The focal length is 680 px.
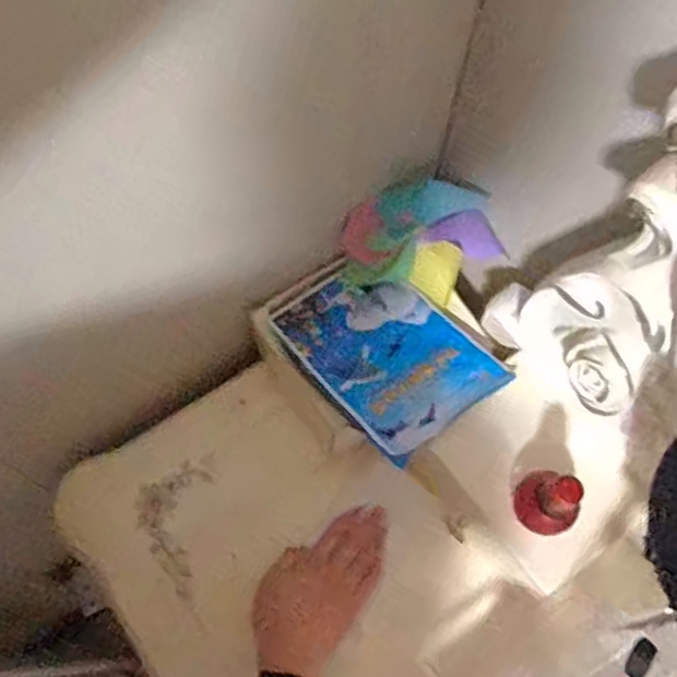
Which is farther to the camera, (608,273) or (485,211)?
(485,211)

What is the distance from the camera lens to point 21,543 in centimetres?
61.7

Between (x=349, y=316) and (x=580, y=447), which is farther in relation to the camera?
(x=349, y=316)

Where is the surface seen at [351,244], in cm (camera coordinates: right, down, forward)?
(1.1, -9.0, 66.6)

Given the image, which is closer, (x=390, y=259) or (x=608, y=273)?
(x=608, y=273)

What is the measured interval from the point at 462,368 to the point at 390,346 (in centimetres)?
7.2

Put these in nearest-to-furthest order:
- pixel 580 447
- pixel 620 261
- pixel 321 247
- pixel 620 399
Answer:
pixel 620 261
pixel 620 399
pixel 580 447
pixel 321 247

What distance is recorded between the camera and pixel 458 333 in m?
0.65

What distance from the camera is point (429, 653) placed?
2.008ft

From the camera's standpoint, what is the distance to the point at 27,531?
0.62 m

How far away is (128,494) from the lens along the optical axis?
663 mm

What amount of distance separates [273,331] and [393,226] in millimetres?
153

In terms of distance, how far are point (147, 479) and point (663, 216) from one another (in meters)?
0.51

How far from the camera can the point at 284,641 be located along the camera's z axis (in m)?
0.59

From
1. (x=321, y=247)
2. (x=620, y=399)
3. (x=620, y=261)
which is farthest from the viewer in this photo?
(x=321, y=247)

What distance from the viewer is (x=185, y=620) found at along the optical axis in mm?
640

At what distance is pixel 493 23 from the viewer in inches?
21.38

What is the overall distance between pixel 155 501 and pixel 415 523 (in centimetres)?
25.6

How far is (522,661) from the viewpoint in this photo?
0.61 metres

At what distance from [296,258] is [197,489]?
248mm

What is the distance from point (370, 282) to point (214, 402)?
7.94 inches

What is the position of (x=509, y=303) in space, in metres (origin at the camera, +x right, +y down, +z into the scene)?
(0.151, -0.031, 0.619)

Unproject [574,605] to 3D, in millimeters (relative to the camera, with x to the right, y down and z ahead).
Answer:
(216, 245, 616)
